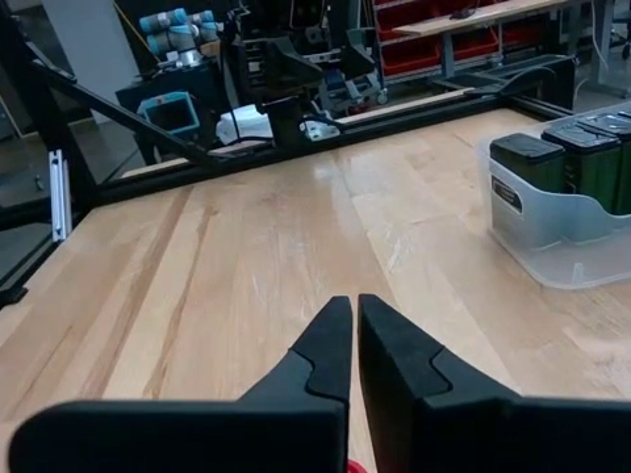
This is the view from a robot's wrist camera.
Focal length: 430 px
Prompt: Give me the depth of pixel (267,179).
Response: Approximately 658 millimetres.

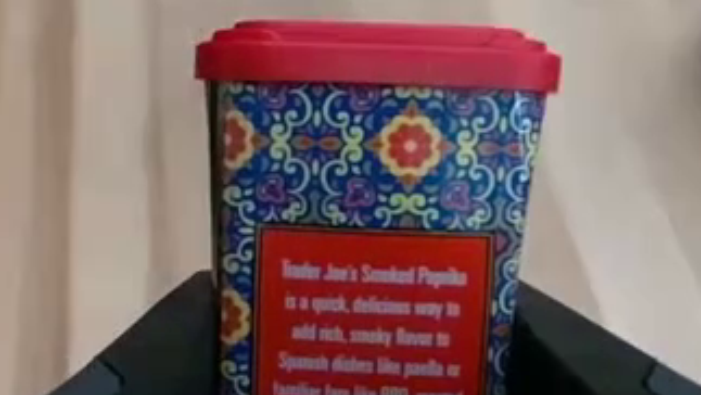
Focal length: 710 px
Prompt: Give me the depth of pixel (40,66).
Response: Approximately 379 millimetres.

